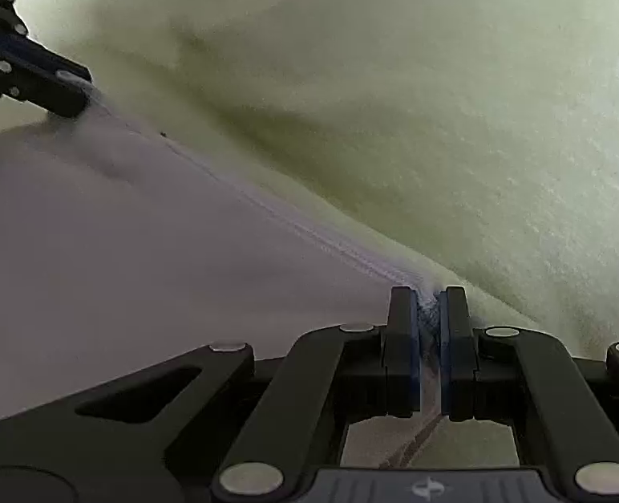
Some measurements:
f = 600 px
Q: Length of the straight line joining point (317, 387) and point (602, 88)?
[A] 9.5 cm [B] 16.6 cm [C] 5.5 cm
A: [B] 16.6 cm
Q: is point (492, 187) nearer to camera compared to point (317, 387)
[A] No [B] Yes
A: [A] No
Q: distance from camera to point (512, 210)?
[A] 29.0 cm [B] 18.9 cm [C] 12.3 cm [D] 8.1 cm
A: [B] 18.9 cm
